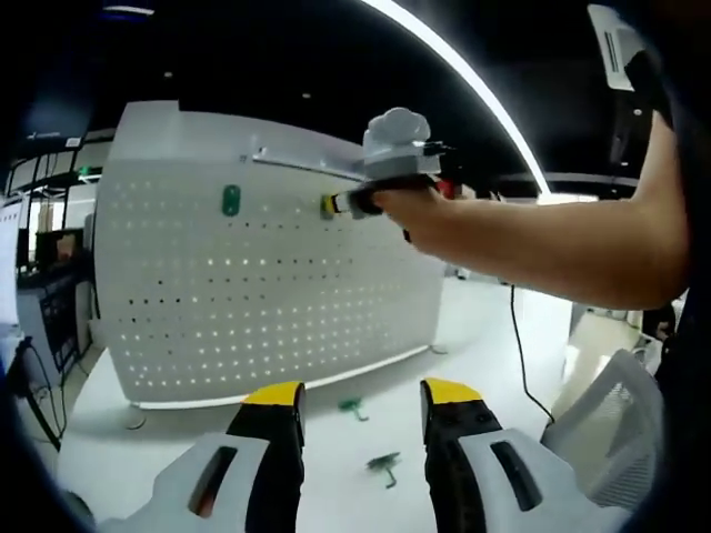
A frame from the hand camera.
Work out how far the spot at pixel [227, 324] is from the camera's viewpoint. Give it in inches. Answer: 11.7 in.
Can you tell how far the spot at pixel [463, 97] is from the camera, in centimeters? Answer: 207.3 cm.
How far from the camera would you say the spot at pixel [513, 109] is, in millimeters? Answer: 2075 mm.
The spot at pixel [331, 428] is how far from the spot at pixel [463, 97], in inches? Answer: 126.6 in.
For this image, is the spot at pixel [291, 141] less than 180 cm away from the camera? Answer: Nope.
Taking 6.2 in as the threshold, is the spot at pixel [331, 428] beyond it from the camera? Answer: Yep.
